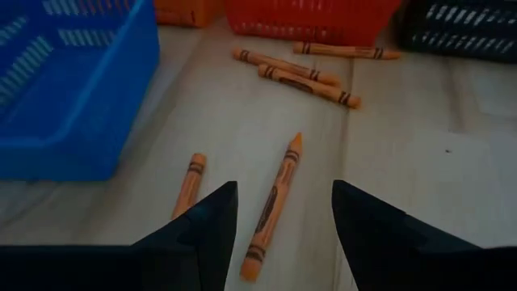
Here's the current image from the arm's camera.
planar fingertip move to the black basket located at (477, 32) ... Right by 15.4cm / up by 6.7cm
tool tip to the black basket located at (477, 32) along axis ... 12.1cm
